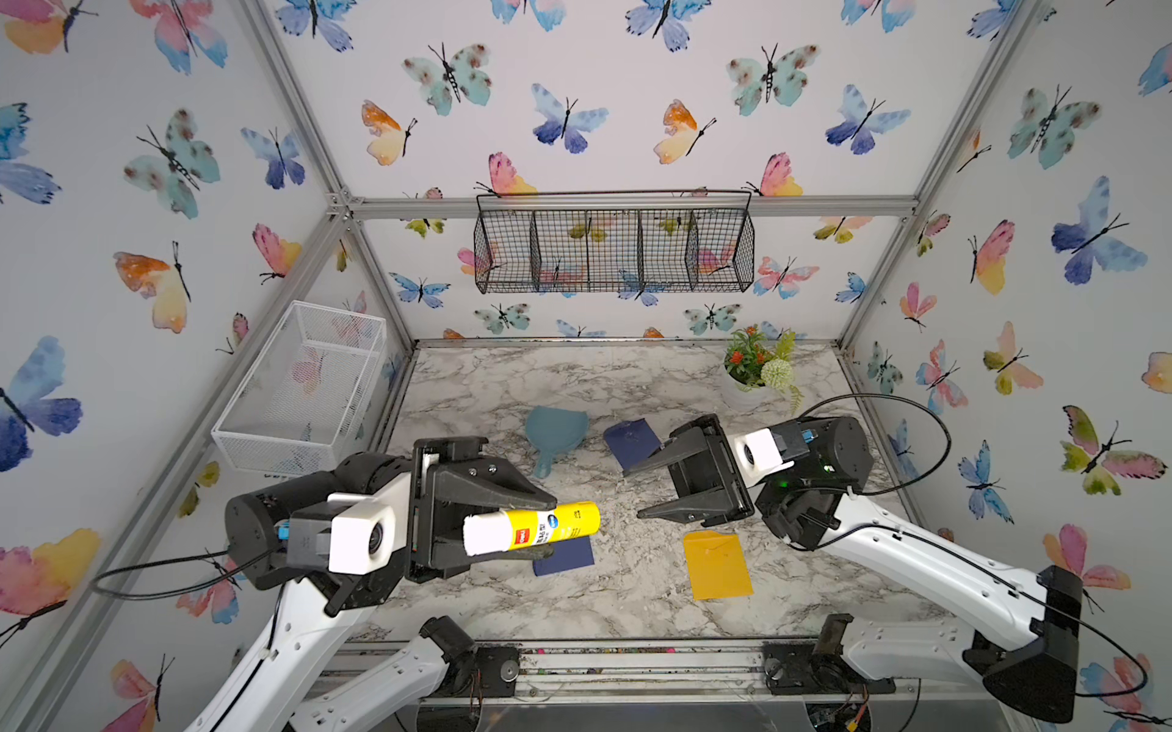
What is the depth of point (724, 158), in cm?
90.7
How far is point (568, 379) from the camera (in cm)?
116.1
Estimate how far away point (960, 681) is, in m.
0.51
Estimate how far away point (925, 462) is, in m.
1.03
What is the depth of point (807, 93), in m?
0.81
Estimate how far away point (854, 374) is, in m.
1.23
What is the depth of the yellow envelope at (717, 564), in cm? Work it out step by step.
True size ≈ 11.5 cm
Endpoints: (688, 570), (746, 558)
Size in the image = √((746 − 688)² + (570 − 558)²) = 59 px
Focal length ≈ 460 px
Distance = focal length × true size ÷ size in the image = 460 × 11.5 ÷ 59 = 89.7 cm
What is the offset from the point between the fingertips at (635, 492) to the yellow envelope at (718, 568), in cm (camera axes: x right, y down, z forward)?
18.8, 24.9, 46.3
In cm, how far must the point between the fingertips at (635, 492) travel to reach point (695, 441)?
7.3
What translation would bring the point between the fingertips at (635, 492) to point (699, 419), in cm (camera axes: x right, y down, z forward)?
6.5, -6.1, 4.5
